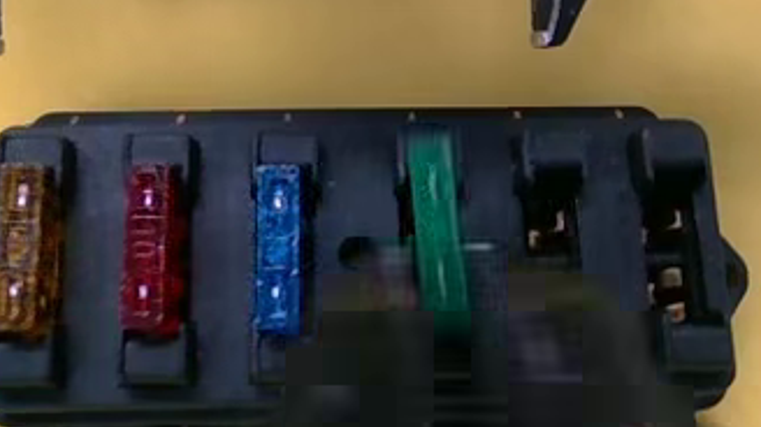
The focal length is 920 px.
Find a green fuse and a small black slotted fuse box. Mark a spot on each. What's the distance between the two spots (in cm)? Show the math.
Green fuse: pixel (430, 152), depth ≈ 10.6 cm
Small black slotted fuse box: pixel (151, 263), depth ≈ 10.1 cm
Difference in the image plane ≈ 3.4 cm
Depth difference = 10.6 - 10.1 = 0.5 cm
Straight-line distance = √(difference in the image plane² + depth difference²) = √(3.4² + 0.5²) = 3.4 cm
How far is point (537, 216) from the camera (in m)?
0.11
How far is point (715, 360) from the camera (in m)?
0.10
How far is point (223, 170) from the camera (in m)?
0.11
